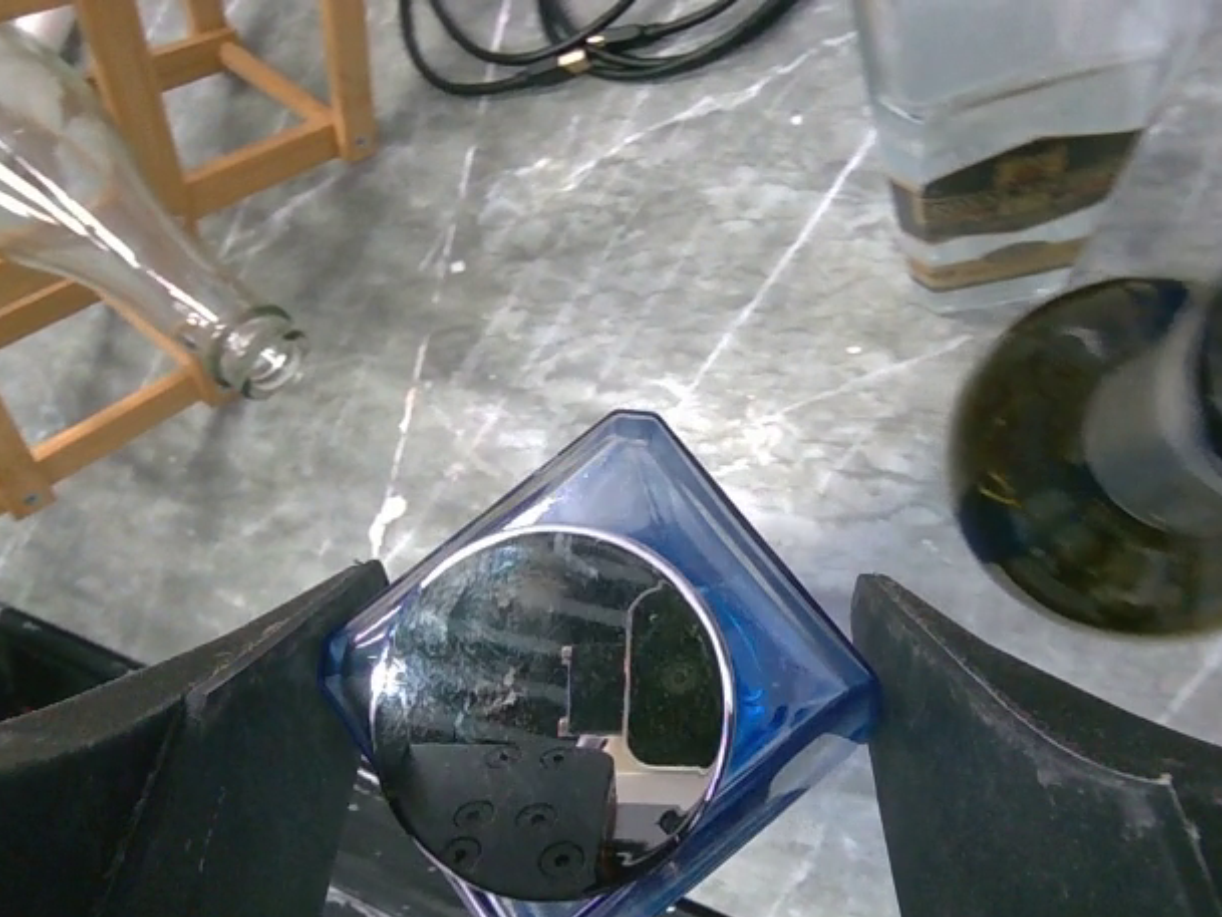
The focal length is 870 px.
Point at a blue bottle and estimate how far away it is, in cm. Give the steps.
Location: (596, 683)
Edges: (461, 532), (723, 860)
Span in pixels = sqrt((723 - 461)^2 + (860 - 532)^2) = 420 px
Real span: about 5.4 cm
Depth = focal length * real span / span in pixels = 870 * 5.4 / 420 = 11.2 cm
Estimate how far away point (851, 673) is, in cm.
11.5
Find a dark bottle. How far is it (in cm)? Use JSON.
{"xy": [1212, 430], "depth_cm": 8.0}
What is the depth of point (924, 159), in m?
0.205
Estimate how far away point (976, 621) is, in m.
0.349
